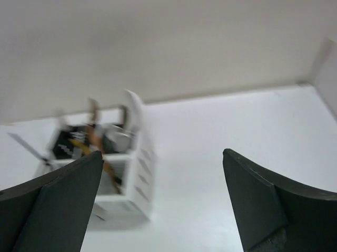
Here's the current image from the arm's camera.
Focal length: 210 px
Does the TCP fall short of the blurred white container at pixel <138, 176> after 6 centimetres along its heading? Answer yes or no.
yes
how much left or right till im lined up with the blurred white container at pixel <138, 176>
left 5.6 centimetres
